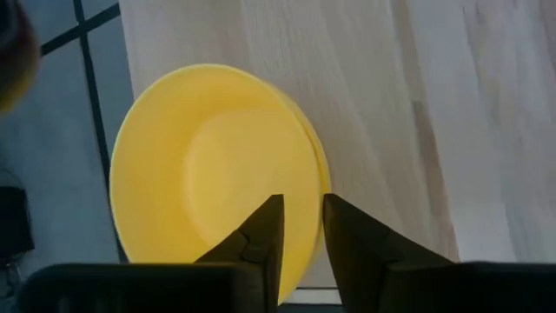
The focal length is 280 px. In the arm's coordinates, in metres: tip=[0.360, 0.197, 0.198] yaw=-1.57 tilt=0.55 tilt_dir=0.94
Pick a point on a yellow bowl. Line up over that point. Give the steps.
Yellow bowl: at (217, 149)
Spot straight below the gripper: (343, 189)
Error right in the image ≈ -0.074 m
Error up in the image ≈ 0.023 m
Image right, in the arm's axes = (cos(yaw), sin(yaw)) = (cos(-1.57), sin(-1.57)) = (0.001, -1.000)
Image up, in the arm's axes = (-sin(yaw), cos(yaw)) = (1.000, 0.001)
Move = error right * image right + error up * image up = -0.074 * (0.001, -1.000) + 0.023 * (1.000, 0.001) = (0.023, 0.074) m
New position = tip + move = (0.360, 0.197) + (0.023, 0.074) = (0.383, 0.271) m
Length of the move = sqrt(0.023^2 + 0.074^2) = 0.077 m
Lined up to begin with (within 0.02 m)? 0.077 >= 0.02, so no
